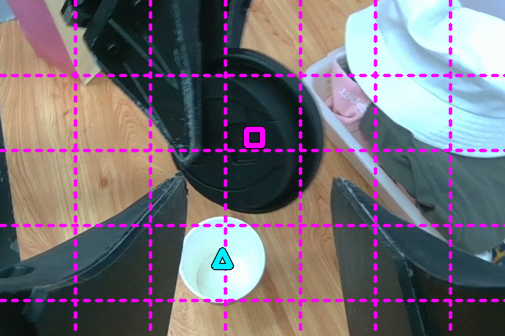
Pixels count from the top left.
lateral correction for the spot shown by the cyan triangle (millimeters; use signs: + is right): -42
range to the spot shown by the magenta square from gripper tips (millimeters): 63
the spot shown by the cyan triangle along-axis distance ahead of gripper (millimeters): 133
